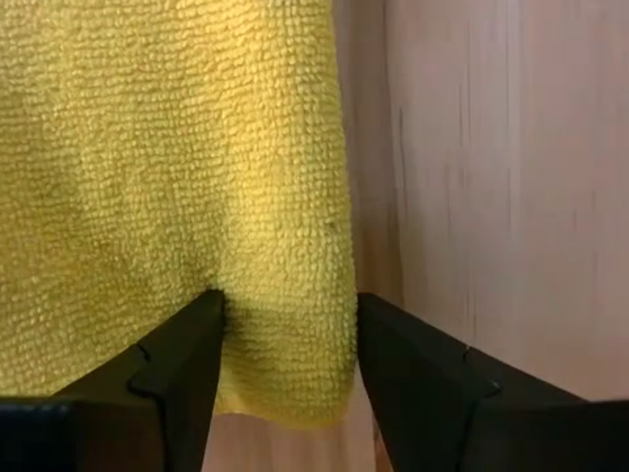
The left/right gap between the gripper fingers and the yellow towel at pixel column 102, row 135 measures 0.04 m left.
